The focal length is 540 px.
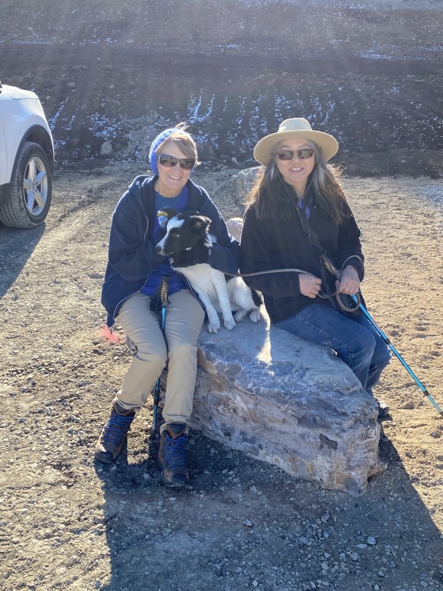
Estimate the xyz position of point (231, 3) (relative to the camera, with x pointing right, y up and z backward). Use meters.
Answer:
(0.38, 11.75, -21.89)

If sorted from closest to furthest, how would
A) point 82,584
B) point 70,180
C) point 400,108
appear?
1. point 82,584
2. point 70,180
3. point 400,108

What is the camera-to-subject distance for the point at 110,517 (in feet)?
9.62

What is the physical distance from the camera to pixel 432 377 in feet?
13.5

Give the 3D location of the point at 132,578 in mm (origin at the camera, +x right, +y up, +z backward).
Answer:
(-427, -1351, -2600)

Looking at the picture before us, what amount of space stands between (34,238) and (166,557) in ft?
15.8

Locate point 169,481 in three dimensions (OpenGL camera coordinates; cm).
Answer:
(-30, -106, -310)

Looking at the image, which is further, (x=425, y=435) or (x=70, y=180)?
(x=70, y=180)

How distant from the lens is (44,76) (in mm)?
14297

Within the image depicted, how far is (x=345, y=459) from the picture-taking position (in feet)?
9.73

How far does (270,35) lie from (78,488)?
64.6 ft

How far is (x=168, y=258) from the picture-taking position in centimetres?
362

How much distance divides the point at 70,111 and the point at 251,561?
472 inches

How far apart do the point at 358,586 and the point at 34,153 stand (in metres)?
5.90

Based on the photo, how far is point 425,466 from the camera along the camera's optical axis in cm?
324

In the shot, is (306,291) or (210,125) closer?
(306,291)

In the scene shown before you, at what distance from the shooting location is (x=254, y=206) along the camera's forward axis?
11.4 ft

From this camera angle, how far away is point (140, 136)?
11.5 metres

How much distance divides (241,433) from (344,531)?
832 millimetres

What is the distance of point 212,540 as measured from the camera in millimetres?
2797

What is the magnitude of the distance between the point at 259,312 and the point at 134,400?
111 centimetres

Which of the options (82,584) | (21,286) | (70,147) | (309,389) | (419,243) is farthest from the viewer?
(70,147)

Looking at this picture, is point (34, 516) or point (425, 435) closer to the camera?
point (34, 516)
